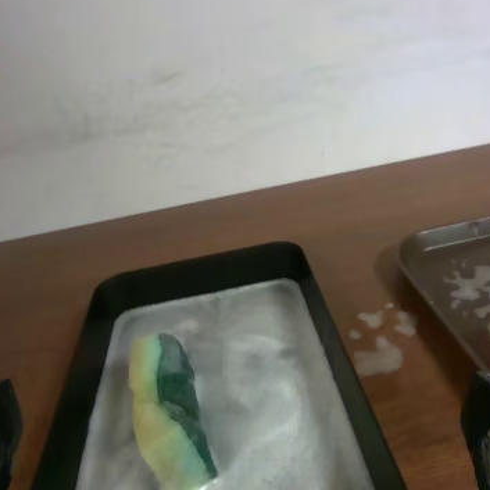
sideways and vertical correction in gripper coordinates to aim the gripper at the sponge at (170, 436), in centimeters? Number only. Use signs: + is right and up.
[-3.9, -12.7]
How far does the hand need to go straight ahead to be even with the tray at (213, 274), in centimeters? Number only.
29.3
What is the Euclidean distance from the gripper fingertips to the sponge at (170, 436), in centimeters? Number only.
16.6
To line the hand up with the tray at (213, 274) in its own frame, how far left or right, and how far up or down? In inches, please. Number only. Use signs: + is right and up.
[-1.1, -5.5]
